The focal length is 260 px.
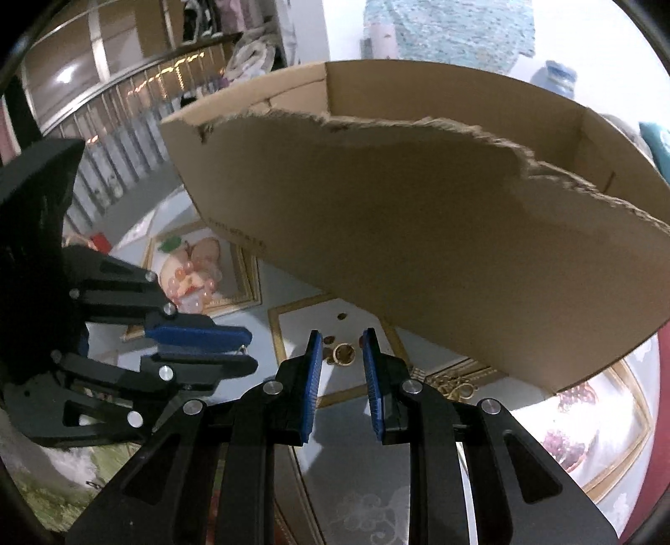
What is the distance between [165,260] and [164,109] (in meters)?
2.56

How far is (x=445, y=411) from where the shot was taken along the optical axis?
0.213 ft

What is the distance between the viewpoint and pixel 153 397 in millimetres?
72

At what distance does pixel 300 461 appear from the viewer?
0.364 feet

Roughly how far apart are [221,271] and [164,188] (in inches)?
74.75

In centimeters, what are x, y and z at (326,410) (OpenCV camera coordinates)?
(-0.8, 7.3, 12.9)

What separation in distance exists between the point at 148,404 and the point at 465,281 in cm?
13.3

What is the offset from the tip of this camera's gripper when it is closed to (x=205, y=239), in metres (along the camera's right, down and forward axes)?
(-0.136, -0.073, 0.101)

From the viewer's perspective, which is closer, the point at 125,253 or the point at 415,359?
the point at 415,359

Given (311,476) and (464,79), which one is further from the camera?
(464,79)

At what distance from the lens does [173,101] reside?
1641 millimetres

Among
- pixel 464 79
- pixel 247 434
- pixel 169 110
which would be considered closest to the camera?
pixel 247 434

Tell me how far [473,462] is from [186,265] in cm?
24.5

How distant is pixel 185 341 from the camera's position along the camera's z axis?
10.0 centimetres

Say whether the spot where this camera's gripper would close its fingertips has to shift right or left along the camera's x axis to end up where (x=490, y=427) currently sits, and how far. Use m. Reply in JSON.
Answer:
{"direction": "right", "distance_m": 0.041}

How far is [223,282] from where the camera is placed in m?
0.19

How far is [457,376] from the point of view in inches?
5.13

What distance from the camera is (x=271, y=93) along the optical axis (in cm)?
19.9

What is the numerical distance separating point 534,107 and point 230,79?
204.1 centimetres

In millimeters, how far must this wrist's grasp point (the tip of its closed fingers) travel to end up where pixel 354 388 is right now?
27

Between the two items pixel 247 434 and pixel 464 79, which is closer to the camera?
pixel 247 434

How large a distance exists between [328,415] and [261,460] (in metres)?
0.08

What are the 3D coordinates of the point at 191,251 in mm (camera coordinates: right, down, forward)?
(-145, -24, 220)

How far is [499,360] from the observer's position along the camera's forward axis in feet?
0.39

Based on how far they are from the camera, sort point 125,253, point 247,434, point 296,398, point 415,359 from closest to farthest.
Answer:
point 247,434 < point 296,398 < point 415,359 < point 125,253

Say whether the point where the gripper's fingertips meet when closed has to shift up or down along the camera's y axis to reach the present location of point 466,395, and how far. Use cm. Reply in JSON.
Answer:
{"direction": "down", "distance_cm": 3.0}

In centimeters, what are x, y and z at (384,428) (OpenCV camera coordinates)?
(1.2, 4.4, 6.5)
